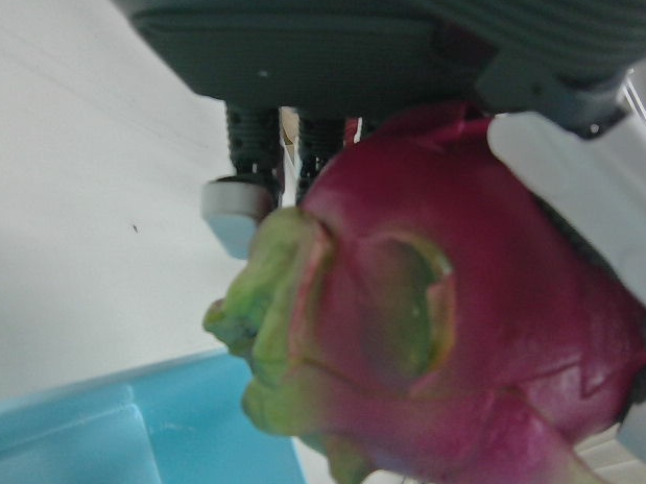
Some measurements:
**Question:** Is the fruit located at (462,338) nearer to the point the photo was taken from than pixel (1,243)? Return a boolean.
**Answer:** True

